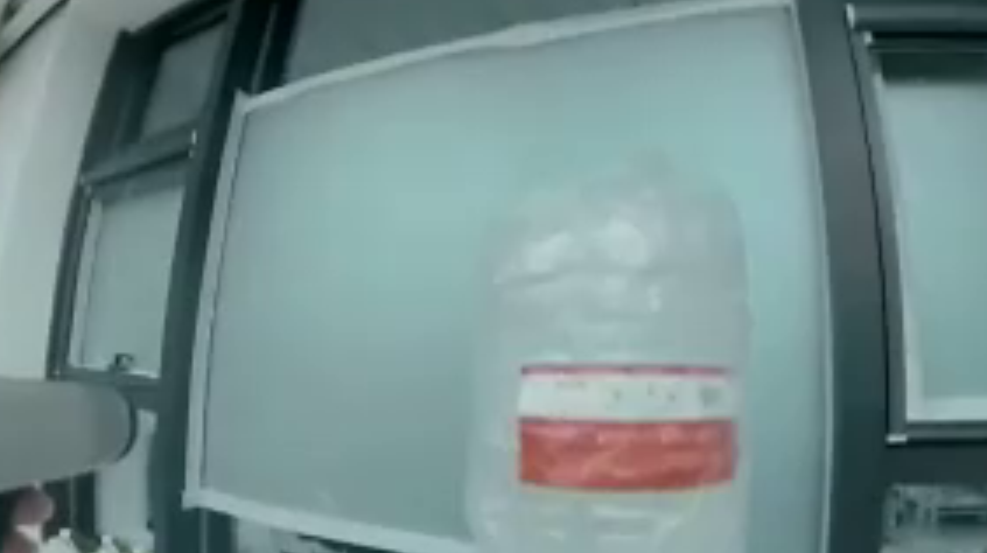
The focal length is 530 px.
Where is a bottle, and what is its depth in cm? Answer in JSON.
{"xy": [621, 358], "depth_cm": 39.6}
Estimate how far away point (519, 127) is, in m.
1.14
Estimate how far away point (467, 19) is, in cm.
131.4
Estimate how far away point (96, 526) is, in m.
1.66
